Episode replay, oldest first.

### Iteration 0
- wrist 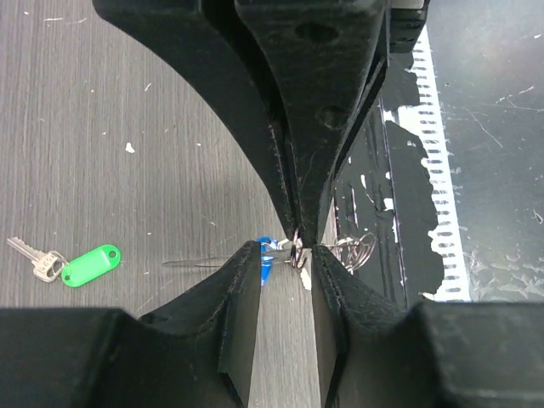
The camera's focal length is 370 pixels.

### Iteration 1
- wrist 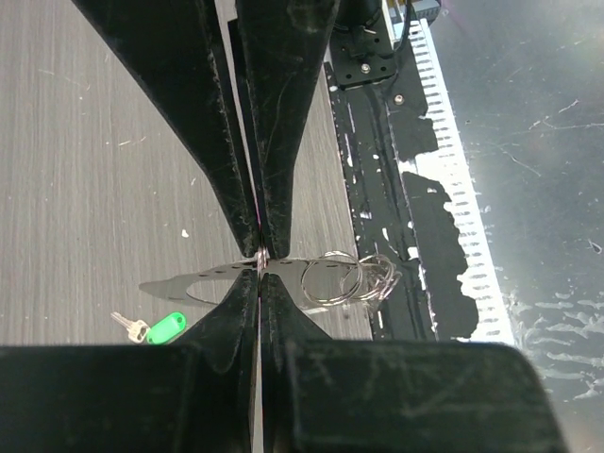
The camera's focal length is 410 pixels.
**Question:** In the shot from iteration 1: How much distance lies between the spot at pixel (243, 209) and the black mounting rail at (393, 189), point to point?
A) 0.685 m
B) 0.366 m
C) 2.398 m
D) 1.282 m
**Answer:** B)

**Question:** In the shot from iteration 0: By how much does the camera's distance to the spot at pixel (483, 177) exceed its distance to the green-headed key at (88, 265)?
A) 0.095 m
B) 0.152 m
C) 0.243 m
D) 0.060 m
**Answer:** D)

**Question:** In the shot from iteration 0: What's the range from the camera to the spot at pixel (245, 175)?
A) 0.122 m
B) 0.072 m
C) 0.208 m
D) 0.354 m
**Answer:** D)

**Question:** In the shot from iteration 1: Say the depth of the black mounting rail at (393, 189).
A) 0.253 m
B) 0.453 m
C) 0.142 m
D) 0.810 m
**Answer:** B)

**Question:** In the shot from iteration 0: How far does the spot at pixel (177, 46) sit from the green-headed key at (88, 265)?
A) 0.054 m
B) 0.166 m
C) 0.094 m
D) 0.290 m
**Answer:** D)

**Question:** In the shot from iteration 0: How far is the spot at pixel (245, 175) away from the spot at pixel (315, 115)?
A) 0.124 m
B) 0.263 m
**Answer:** B)

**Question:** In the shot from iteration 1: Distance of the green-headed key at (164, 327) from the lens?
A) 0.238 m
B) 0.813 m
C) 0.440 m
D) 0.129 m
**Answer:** C)

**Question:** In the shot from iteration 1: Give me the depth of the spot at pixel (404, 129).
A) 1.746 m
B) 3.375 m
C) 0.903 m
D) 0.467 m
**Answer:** D)

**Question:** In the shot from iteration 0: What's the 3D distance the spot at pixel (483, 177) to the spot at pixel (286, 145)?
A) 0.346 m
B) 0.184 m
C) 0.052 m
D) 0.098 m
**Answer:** A)

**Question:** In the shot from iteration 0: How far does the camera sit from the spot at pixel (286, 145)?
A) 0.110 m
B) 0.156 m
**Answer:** A)

